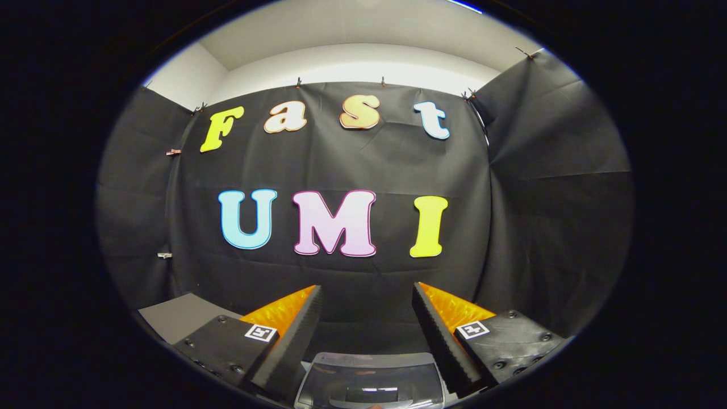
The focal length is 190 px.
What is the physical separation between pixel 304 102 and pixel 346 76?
0.332 meters

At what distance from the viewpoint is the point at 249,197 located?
72.5 cm

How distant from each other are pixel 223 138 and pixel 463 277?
1.500 metres

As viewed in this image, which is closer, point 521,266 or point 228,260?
point 521,266

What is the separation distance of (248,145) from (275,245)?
576 millimetres

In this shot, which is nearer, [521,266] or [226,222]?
[521,266]

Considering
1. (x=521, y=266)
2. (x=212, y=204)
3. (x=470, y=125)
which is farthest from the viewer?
(x=470, y=125)

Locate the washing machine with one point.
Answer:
(370, 380)

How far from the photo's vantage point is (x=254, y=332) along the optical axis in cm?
5.8

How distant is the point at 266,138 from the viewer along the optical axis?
2.424 feet

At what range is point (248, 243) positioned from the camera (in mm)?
718

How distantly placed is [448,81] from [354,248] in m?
1.346

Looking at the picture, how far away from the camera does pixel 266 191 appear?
2.409 feet

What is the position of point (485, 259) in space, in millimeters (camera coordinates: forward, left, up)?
(775, -594, -272)

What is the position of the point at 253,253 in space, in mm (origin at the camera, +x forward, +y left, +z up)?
(724, 523, -216)

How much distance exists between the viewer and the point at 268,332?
0.200ft

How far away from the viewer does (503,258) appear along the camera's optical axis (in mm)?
672

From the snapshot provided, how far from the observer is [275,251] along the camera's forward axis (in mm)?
739
